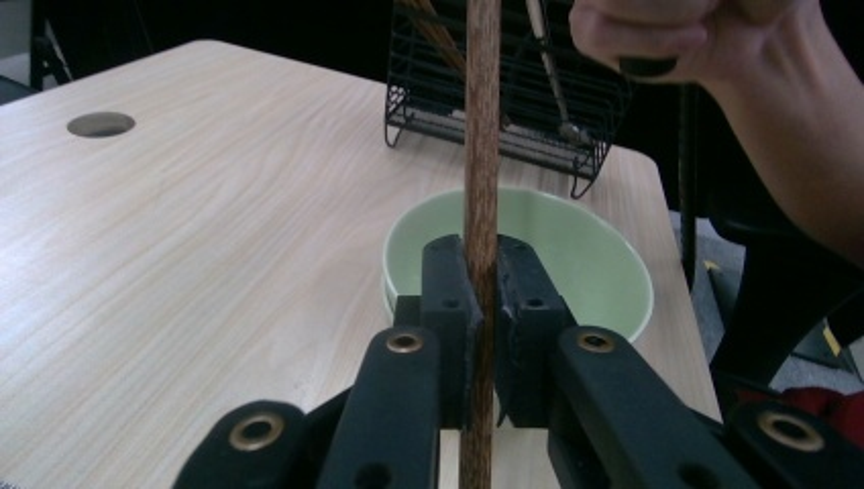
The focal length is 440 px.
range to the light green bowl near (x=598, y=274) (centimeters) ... 23
